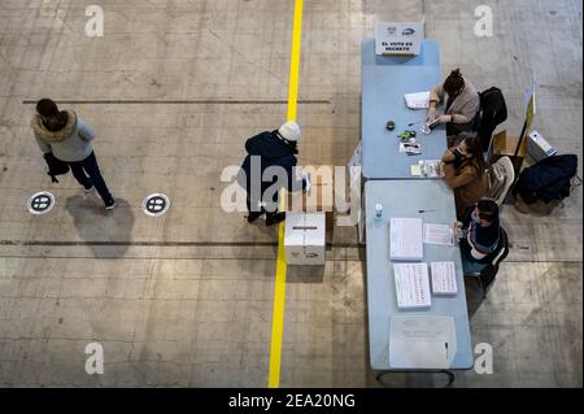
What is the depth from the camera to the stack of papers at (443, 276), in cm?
493.8
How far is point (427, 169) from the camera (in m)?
5.59
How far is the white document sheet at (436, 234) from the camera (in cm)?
520.7
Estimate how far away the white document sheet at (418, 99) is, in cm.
604.3
